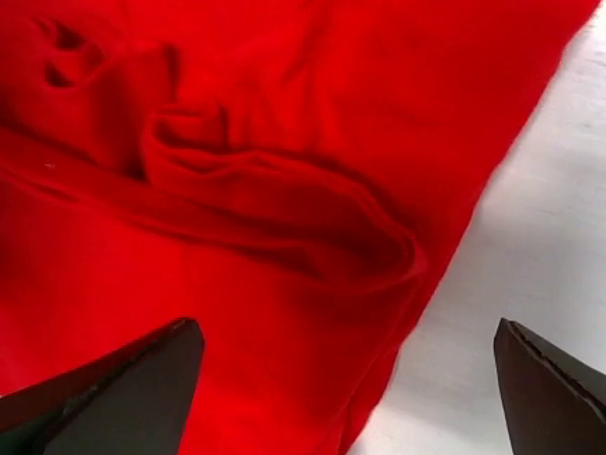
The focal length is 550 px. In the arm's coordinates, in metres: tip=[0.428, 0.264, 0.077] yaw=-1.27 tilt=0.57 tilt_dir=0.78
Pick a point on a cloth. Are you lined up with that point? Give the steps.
Cloth: at (240, 128)
Spot straight below the gripper: (384, 279)
Offset right in the image ≈ -0.055 m
Offset up in the image ≈ 0.044 m
Image right, in the arm's axes = (cos(yaw), sin(yaw)) = (cos(-1.27), sin(-1.27)) = (0.296, -0.955)
Image up, in the arm's axes = (-sin(yaw), cos(yaw)) = (0.955, 0.296)
Move = offset right · image right + offset up · image up = -0.055 · (0.296, -0.955) + 0.044 · (0.955, 0.296) = (0.026, 0.066) m
Goal = tip + move = (0.428, 0.264) + (0.026, 0.066) = (0.454, 0.330) m
Distance to move = √(0.026² + 0.066²) = 0.071 m
Lined up (within 0.02 m)? 0.071 ≥ 0.02, so no
